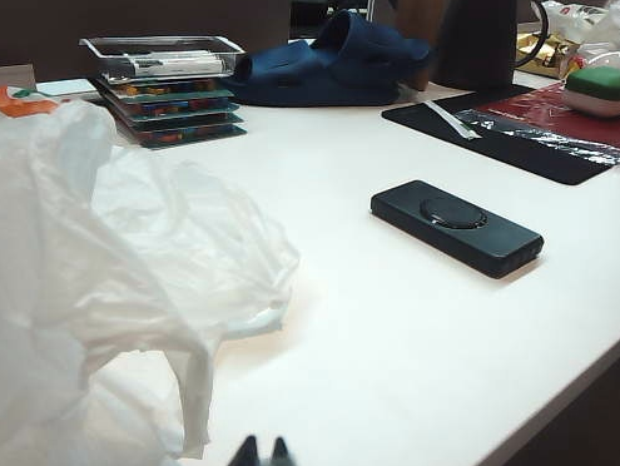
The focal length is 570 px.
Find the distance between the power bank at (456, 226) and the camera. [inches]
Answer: 18.6 inches
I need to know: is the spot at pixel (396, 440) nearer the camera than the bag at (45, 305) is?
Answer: no
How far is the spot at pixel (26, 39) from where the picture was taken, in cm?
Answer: 70.0 centimeters
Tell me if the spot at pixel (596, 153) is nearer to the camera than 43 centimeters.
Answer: no
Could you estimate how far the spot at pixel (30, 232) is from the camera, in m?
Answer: 0.207 meters
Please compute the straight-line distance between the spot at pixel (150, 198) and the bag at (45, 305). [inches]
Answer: 8.2 inches
